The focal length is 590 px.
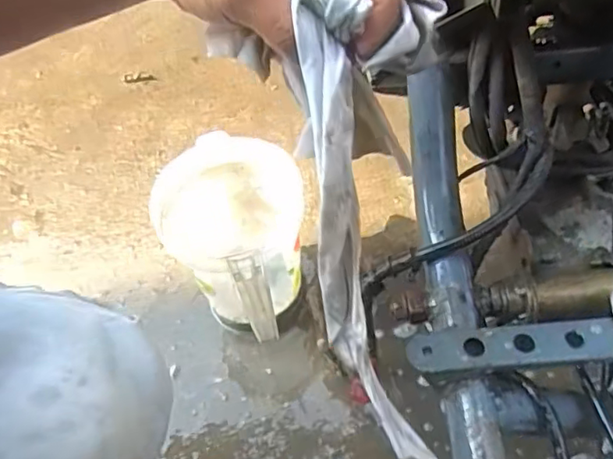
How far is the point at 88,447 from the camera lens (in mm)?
281

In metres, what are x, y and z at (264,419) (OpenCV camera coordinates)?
(-0.044, 0.204, 0.638)

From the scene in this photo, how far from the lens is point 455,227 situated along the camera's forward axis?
1.566 feet

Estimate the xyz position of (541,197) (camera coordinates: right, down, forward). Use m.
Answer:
(0.223, -0.030, 0.545)

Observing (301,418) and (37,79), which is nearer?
(301,418)

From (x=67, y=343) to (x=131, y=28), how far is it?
2.816 ft

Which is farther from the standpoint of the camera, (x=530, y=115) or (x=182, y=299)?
(x=182, y=299)

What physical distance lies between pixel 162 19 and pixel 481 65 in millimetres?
732

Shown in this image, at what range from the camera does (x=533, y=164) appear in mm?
455

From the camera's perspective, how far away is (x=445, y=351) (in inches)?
16.12

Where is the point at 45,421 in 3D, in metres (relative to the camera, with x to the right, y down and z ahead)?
(-0.118, 0.087, 0.274)

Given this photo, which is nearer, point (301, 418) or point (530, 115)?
point (530, 115)

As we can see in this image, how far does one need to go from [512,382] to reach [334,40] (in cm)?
28.6

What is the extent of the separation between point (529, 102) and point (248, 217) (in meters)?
0.365

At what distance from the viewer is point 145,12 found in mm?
1009

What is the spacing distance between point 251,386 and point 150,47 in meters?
0.646

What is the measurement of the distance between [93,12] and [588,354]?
1.248 feet

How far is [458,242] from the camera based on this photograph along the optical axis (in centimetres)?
45.2

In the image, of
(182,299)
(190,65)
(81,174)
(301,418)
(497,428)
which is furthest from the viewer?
(190,65)

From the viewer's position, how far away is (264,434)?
2.061ft

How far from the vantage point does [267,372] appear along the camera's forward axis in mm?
668

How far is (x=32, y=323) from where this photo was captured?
0.974 ft

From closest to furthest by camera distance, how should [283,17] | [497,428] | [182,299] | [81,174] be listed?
[283,17], [497,428], [182,299], [81,174]
